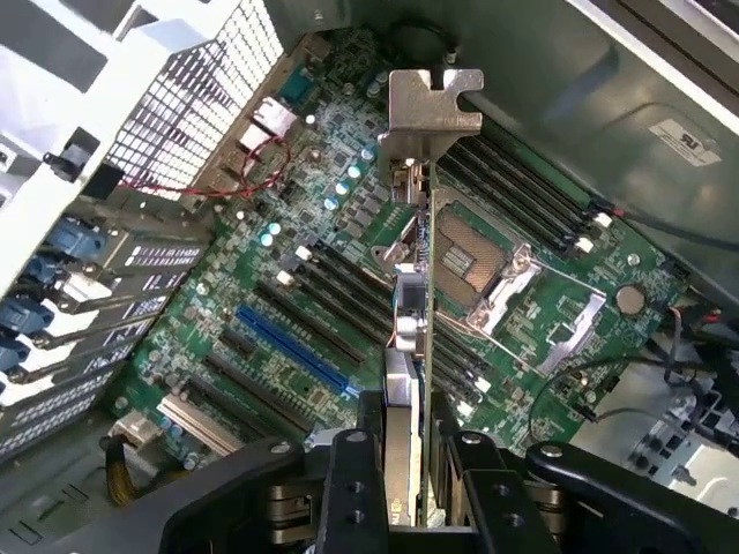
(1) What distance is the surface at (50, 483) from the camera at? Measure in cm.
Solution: 25.1
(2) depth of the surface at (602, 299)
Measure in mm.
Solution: 257
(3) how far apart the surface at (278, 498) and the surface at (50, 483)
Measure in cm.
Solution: 23.1
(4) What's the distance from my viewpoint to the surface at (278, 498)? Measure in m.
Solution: 0.096
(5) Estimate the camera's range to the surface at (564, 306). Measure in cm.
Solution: 31.3
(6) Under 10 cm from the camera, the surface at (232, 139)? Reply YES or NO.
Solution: NO.
